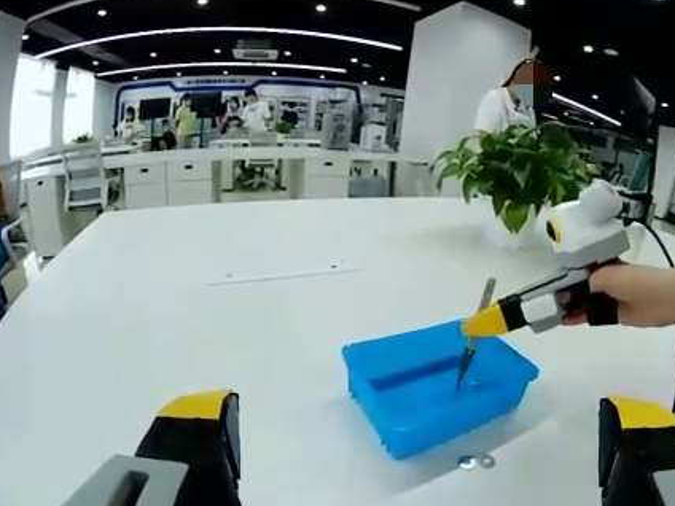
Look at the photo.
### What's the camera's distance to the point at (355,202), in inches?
45

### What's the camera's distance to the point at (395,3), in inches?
121

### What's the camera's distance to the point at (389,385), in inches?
13

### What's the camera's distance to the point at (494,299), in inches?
20

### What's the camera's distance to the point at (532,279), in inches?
23

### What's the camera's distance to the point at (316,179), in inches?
109

